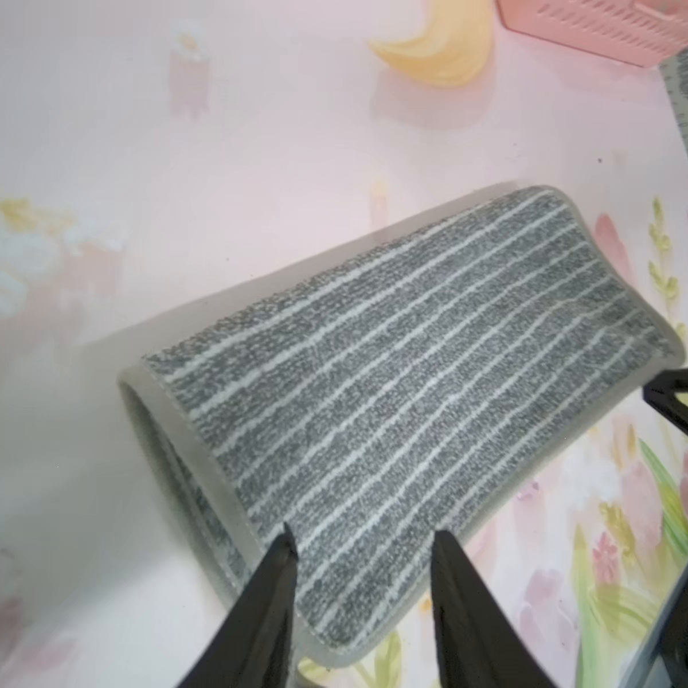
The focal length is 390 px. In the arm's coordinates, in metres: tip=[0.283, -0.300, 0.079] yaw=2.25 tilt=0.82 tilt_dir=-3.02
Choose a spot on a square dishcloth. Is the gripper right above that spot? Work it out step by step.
Square dishcloth: at (416, 387)
Going straight down, the gripper lands at: (291, 509)
Error right in the picture ≈ 0.056 m
Error up in the picture ≈ 0.044 m
Picture right, in the arm's axes = (cos(yaw), sin(yaw)) = (cos(2.25), sin(2.25)) = (-0.628, 0.778)
Picture up, in the arm's axes = (-sin(yaw), cos(yaw)) = (-0.778, -0.628)
Move = error right × picture right + error up × picture up = 0.056 × (-0.628, 0.778) + 0.044 × (-0.778, -0.628) = (-0.069, 0.016) m
Target = tip + move = (0.283, -0.300) + (-0.069, 0.016) = (0.214, -0.284) m
Distance to move = √((-0.069)² + 0.016²) = 0.071 m
Lined up (within 0.02 m)? 0.071 ≥ 0.02, so no
